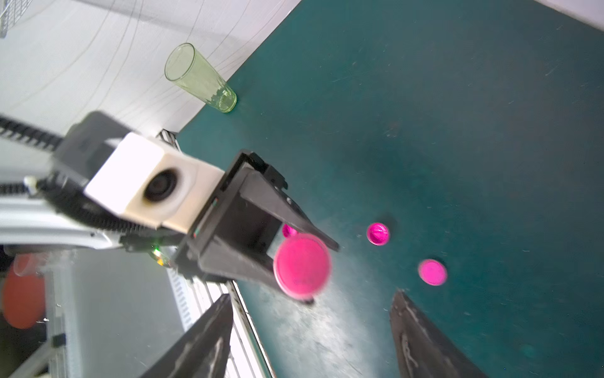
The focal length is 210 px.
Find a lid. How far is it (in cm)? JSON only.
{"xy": [302, 265], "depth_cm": 11.7}
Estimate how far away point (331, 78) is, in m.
0.468
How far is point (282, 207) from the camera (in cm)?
15.5
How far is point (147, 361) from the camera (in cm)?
46.3
